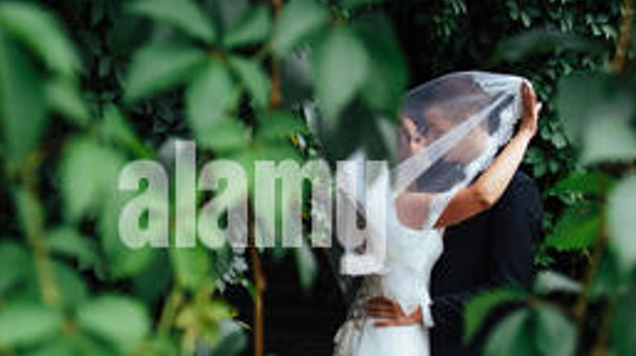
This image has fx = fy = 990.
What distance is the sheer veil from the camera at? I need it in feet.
10.0 feet
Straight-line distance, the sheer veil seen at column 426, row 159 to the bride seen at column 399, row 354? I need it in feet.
2.0 feet
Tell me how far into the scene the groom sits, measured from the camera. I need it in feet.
10.2 feet
